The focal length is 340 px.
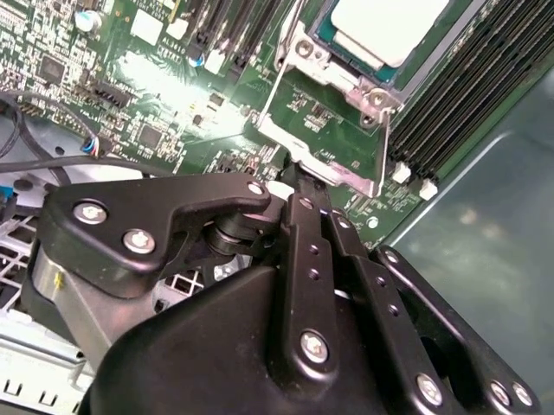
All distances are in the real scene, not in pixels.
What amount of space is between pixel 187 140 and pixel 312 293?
14.8 cm

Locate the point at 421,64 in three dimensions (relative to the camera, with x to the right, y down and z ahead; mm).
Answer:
(75, -72, 176)

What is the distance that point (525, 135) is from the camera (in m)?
0.175

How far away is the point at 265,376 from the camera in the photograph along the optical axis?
0.062 meters

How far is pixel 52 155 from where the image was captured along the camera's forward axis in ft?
0.720

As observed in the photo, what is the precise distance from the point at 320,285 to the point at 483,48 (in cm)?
16.2

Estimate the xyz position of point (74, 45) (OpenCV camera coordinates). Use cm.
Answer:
(-10.4, -8.2, 17.5)

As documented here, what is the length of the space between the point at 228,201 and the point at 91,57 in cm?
13.3

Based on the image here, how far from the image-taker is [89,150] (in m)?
0.185

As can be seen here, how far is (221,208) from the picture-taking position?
0.345ft

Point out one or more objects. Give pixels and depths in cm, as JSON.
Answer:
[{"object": "motherboard", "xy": [129, 95], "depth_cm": 18.8}]

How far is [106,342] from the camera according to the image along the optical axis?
63 millimetres

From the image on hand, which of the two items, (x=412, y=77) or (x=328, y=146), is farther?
(x=328, y=146)

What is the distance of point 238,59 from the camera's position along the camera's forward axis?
164 mm

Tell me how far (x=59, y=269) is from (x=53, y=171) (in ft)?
0.503

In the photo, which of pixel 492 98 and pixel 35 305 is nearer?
pixel 35 305

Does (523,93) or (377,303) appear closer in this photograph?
(377,303)

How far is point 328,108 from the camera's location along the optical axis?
19.1 centimetres
